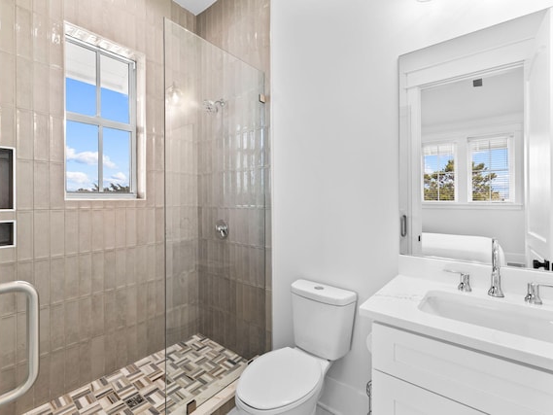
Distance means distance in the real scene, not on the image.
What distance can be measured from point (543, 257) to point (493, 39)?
2.97 feet

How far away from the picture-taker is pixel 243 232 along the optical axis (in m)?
1.86

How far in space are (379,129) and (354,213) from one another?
0.46 meters

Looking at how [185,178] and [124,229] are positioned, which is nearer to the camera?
[185,178]

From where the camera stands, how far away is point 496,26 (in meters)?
1.17

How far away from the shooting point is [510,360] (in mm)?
783

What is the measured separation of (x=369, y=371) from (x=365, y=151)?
46.8 inches

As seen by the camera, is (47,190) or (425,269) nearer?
(425,269)

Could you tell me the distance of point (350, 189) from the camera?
5.19 feet

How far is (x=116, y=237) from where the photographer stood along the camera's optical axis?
198 cm

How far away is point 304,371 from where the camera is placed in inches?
54.6

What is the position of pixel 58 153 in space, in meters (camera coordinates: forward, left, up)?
(1.71, 1.34, 0.33)

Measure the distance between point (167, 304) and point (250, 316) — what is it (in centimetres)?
66

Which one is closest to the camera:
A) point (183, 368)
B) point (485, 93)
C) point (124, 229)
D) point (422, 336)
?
point (422, 336)

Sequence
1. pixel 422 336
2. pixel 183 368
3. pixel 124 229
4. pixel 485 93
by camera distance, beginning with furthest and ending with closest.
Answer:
pixel 124 229, pixel 183 368, pixel 485 93, pixel 422 336

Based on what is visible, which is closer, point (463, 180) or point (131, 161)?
point (463, 180)

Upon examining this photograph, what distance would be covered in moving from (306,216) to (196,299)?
2.70ft

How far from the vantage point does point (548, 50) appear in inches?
42.4

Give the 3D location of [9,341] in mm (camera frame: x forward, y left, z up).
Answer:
(1544, 1481, -742)

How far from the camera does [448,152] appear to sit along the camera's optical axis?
51.5 inches

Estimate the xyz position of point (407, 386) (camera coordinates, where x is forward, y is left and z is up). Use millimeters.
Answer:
(934, -432, -591)

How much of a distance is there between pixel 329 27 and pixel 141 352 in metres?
2.56

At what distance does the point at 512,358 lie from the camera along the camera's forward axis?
2.50 feet
